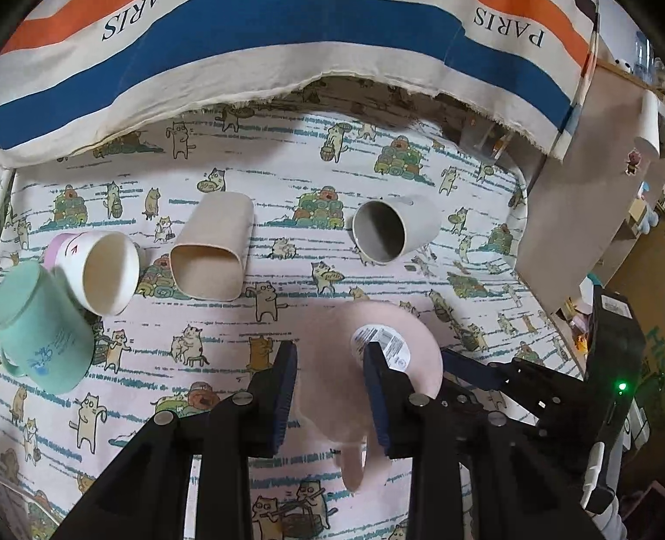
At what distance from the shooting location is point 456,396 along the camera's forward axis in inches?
5.75

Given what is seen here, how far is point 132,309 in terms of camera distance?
206mm

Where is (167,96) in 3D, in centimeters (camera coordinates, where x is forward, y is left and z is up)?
(15.6, 13.7, 14.8)

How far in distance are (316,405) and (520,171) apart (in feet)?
1.799

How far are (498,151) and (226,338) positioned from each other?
18.43 inches

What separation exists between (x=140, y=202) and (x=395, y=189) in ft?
1.208

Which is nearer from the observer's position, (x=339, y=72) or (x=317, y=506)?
(x=317, y=506)

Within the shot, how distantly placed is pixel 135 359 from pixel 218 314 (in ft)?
0.303

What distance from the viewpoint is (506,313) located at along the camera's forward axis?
34.2 cm

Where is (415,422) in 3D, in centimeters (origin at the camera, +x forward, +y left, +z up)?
(7.1, -2.6, -4.8)

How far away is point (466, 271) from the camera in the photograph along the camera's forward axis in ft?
1.380

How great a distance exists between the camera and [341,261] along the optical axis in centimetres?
33.2

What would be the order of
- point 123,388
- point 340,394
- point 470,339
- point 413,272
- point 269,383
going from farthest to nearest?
point 413,272
point 470,339
point 123,388
point 340,394
point 269,383

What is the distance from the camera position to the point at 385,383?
3.56 inches

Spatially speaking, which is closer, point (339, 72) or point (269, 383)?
point (269, 383)

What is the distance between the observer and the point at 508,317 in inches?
13.18

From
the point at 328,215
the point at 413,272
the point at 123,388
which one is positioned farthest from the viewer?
the point at 328,215

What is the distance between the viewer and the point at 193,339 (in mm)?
207

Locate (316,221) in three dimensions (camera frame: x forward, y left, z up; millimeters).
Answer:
(376, 22, 70)

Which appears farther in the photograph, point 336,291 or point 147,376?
point 336,291

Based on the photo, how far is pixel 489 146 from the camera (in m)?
0.344

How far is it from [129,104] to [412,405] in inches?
11.44

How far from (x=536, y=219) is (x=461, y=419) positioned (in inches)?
20.21
